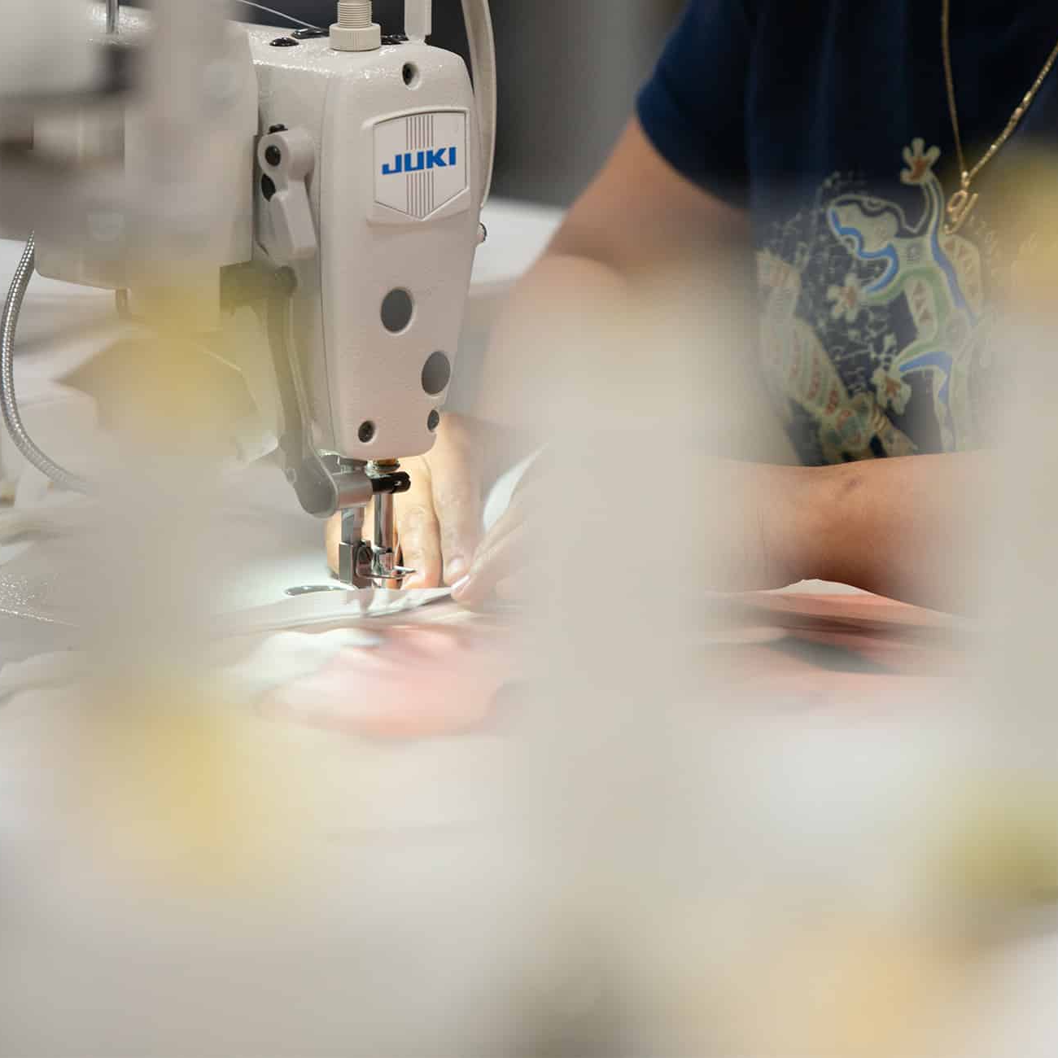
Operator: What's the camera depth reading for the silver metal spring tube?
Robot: The silver metal spring tube has a depth from the camera of 1.30 m.
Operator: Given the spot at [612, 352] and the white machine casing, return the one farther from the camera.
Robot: Of the spot at [612, 352] and the white machine casing, the one with the larger depth is the spot at [612, 352].
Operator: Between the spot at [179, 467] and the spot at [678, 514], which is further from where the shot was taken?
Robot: From the camera's viewpoint, the farther of the spot at [678, 514] and the spot at [179, 467] is the spot at [678, 514].
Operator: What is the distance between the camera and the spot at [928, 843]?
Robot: The camera is separated from the spot at [928, 843] by 1.08 m.
